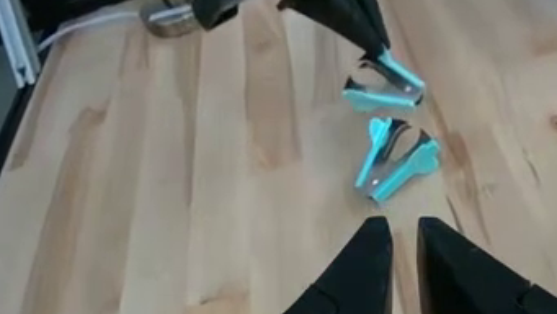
How distant is the point at [90, 56] from the point at [159, 79], in mm? Format: JSON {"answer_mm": 118}
Camera-to-point at [53, 174] range, in mm? Format: JSON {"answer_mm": 480}
Nearer to camera: the point at [520, 283], or the point at [232, 110]? Format: JSON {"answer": "point at [520, 283]"}
How far are the point at [520, 283] and the point at [53, 174] from each other, in mm? Format: JSON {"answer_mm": 465}
Compare the point at [162, 131] with the point at [90, 56]: which one is closer to the camera? Format: JSON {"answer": "point at [162, 131]"}
